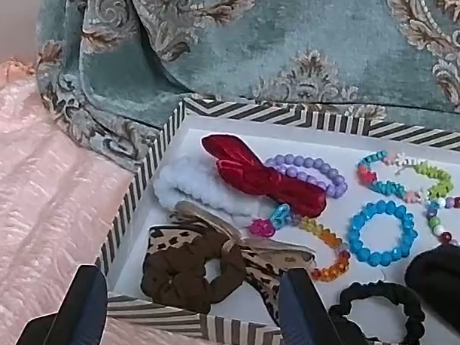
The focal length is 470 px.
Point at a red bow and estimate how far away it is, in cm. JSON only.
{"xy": [239, 169], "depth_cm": 34.9}
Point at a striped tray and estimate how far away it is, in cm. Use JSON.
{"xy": [256, 121], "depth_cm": 44.2}
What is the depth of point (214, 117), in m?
0.454
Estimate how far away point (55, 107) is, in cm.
47.5
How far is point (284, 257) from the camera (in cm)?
30.9
